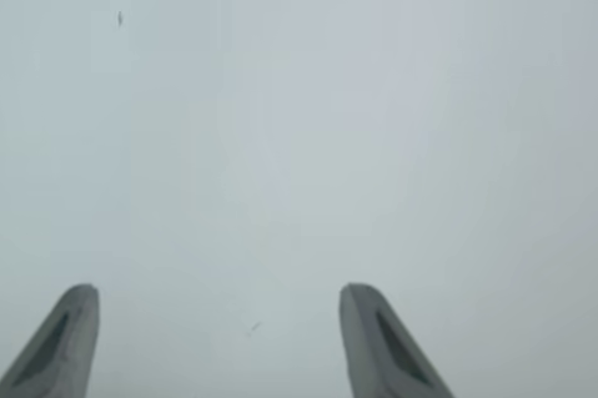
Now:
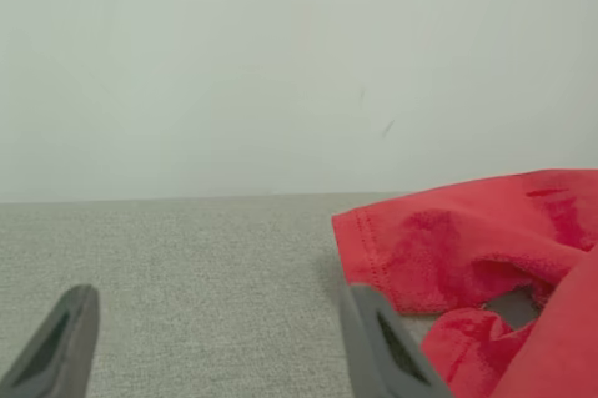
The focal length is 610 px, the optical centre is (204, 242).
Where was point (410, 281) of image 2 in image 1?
out of view
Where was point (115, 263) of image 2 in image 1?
out of view
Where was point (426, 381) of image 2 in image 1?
on the gripper
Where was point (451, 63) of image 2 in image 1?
[321, 290]
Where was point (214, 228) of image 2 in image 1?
out of view
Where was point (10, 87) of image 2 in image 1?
out of view
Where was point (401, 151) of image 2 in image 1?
[258, 365]
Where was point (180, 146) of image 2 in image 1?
[24, 318]
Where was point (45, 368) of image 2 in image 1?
on the gripper
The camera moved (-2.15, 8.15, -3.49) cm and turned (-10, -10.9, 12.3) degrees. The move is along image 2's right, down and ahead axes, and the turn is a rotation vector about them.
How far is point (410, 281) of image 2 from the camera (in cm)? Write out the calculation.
In image 1: out of view, so can't triangulate
Depth by eye ≈ 27.4 cm
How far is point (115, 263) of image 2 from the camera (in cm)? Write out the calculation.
In image 1: out of view, so can't triangulate
Depth by eye ≈ 32.2 cm
